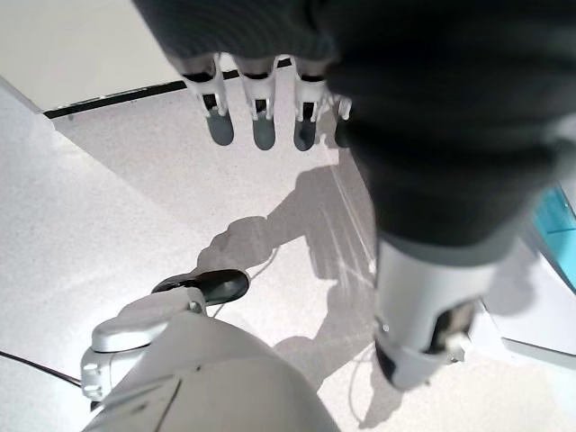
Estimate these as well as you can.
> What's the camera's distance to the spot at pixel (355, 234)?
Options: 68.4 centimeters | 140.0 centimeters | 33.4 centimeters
68.4 centimeters
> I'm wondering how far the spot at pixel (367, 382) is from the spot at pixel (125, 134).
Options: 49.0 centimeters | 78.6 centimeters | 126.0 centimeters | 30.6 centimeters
78.6 centimeters
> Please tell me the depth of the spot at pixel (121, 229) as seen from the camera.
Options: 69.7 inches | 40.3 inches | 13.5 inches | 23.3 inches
23.3 inches
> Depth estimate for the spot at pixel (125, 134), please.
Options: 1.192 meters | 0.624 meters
0.624 meters
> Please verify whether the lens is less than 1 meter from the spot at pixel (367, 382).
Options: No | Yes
Yes
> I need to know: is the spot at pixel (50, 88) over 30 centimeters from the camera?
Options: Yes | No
Yes
